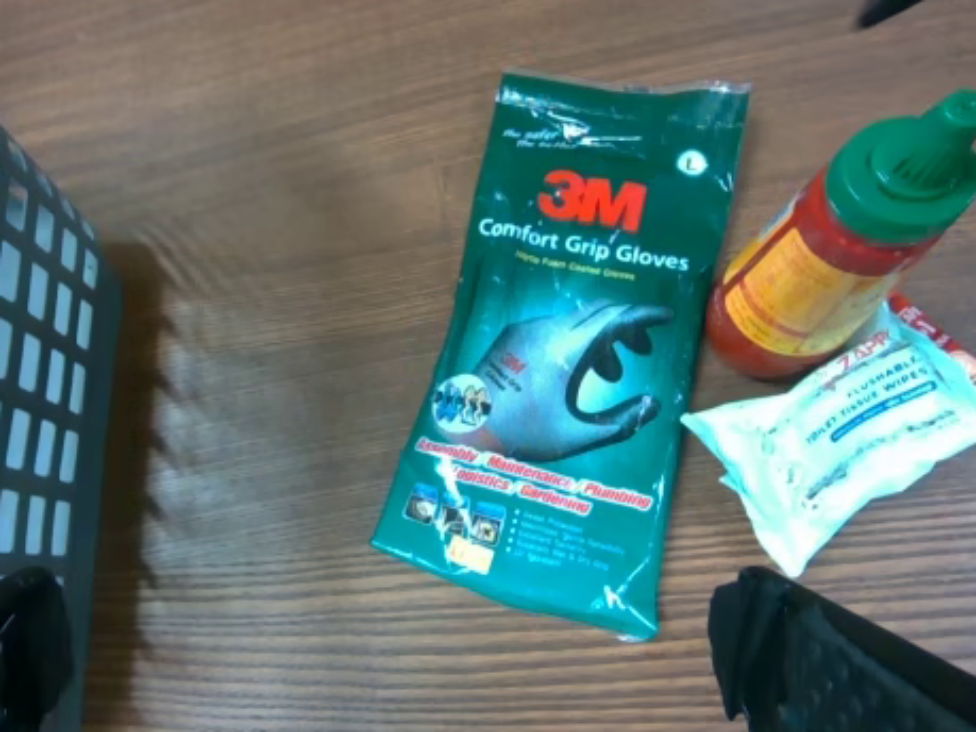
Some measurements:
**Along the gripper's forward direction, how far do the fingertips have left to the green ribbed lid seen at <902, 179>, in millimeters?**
around 151 millimeters

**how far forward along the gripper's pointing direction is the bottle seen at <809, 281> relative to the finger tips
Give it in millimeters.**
around 180 millimeters

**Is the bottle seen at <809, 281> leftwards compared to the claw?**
no

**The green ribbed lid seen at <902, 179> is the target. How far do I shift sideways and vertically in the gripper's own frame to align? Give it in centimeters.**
16 centimeters to the right, then 3 centimeters up

